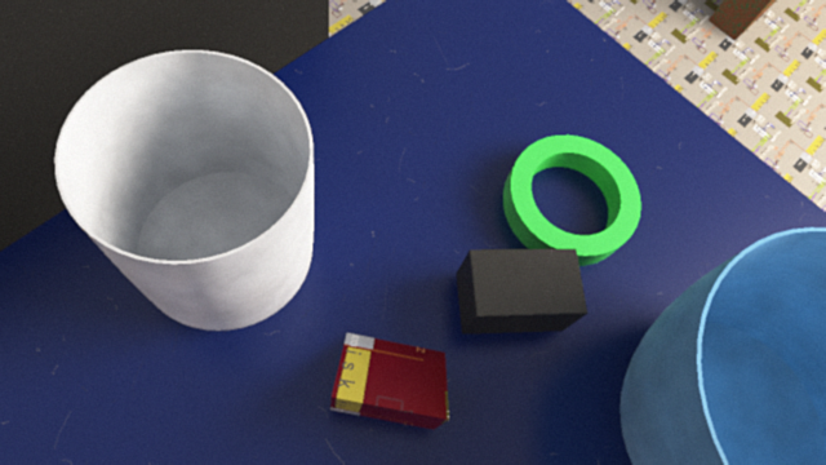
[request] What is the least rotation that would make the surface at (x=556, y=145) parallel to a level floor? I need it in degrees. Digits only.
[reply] 1
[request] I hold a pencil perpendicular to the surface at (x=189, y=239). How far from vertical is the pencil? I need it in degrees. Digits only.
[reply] 0
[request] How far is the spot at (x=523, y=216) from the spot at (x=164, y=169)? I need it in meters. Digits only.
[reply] 0.27
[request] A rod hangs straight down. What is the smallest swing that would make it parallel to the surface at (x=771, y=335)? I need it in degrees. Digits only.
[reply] 19
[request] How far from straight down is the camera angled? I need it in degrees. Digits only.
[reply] 25
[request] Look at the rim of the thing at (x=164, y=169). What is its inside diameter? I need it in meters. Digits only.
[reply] 0.13
